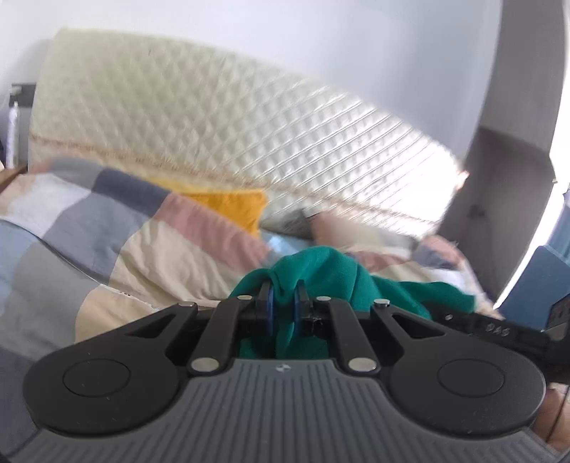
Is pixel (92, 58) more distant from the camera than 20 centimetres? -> yes
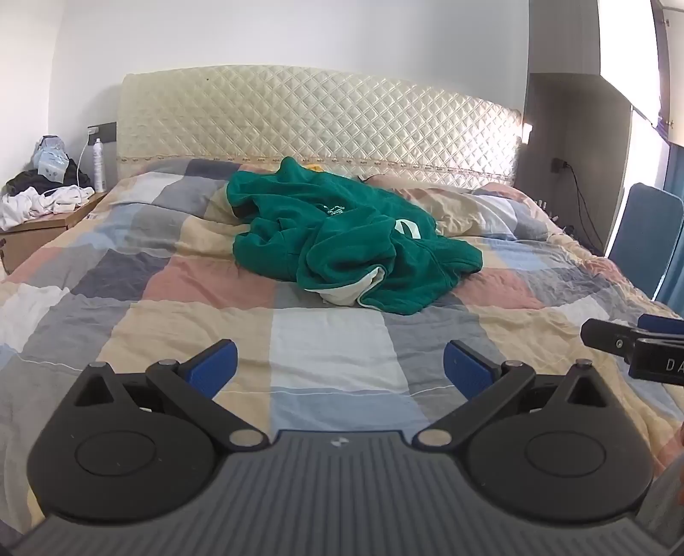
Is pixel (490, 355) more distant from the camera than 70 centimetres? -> no
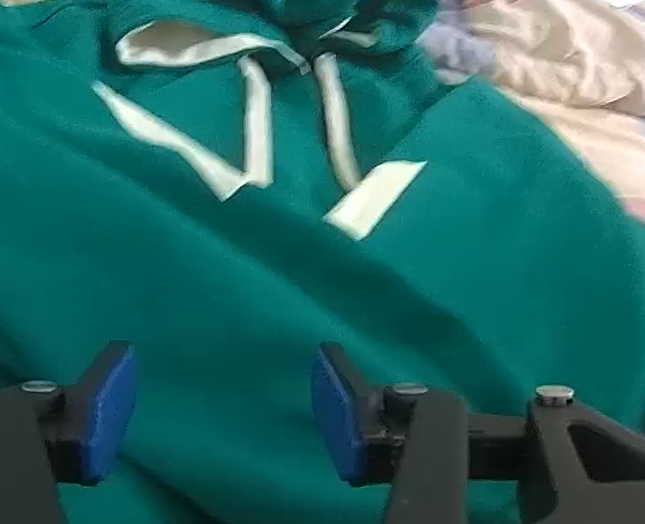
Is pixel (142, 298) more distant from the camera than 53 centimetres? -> no
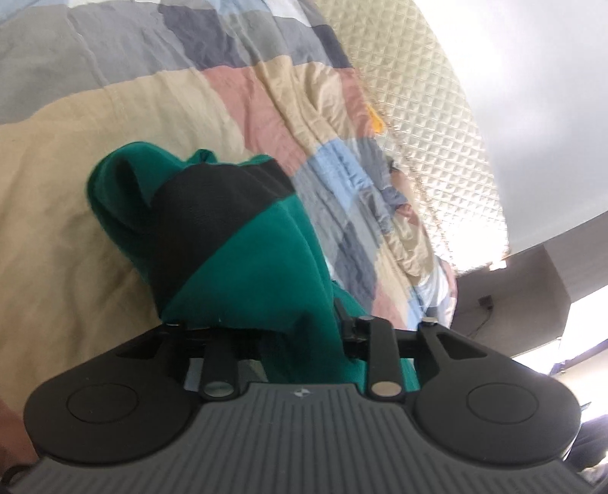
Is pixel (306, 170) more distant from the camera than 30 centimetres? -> yes
